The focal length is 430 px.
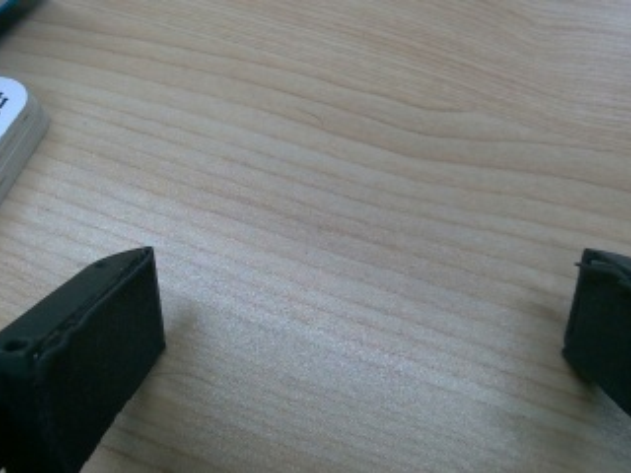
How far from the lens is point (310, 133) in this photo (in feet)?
0.405

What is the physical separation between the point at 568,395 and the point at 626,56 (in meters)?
0.112

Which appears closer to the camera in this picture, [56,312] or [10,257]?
[56,312]

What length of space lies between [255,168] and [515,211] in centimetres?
7.0

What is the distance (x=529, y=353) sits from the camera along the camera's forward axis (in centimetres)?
9.4

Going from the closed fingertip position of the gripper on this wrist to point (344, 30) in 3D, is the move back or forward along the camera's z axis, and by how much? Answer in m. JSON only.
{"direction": "forward", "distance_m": 0.031}

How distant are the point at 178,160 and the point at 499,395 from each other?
10.0cm

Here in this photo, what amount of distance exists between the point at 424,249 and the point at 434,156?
0.095 ft

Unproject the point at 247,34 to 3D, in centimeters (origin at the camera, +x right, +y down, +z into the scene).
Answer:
(-2.3, -6.7, 14.3)

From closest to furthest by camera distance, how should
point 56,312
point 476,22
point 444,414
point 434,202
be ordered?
point 56,312 → point 444,414 → point 434,202 → point 476,22

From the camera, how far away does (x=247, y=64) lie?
0.137 m

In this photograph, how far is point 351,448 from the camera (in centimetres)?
8.7

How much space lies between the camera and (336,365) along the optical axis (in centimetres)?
9.5

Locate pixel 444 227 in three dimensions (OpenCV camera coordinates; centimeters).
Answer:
(3.3, -0.2, 10.9)

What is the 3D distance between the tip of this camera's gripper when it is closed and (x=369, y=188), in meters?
0.020

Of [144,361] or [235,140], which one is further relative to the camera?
[235,140]

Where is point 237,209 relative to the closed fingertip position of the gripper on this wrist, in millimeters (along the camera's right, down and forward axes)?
(-32, -13, 1)

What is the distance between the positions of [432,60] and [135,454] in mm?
134

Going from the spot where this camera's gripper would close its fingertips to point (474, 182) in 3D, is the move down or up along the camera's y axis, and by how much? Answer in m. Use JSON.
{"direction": "up", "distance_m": 0.021}

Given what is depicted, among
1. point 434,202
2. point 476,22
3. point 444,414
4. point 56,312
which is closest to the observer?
point 56,312

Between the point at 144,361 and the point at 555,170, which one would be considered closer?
the point at 144,361

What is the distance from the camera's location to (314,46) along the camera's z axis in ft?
0.458

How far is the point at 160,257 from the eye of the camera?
0.108 metres

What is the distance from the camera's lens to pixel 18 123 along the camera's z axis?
0.381 feet

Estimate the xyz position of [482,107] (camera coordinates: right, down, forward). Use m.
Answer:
(0.050, -0.039, 0.126)

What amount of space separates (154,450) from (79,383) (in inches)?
1.41

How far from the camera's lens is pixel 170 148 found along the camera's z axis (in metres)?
0.123
